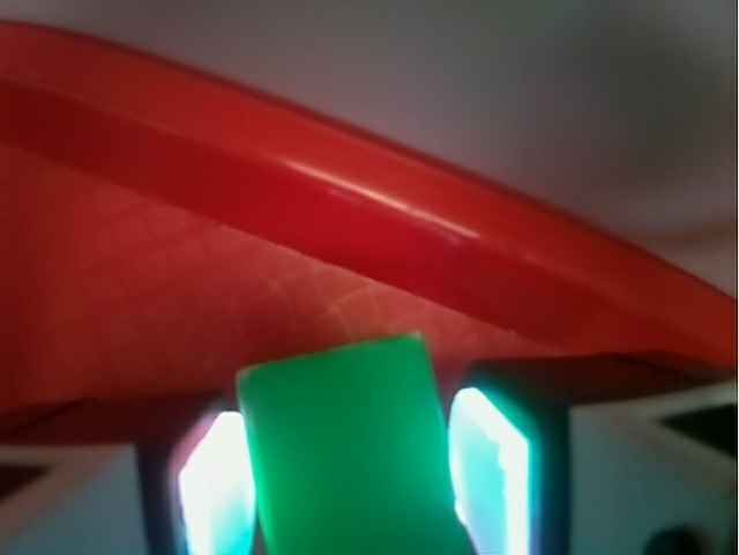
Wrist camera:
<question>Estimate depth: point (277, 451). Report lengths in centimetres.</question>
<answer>Close to 4.6 centimetres.</answer>
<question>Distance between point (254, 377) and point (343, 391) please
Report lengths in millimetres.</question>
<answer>~11 millimetres</answer>
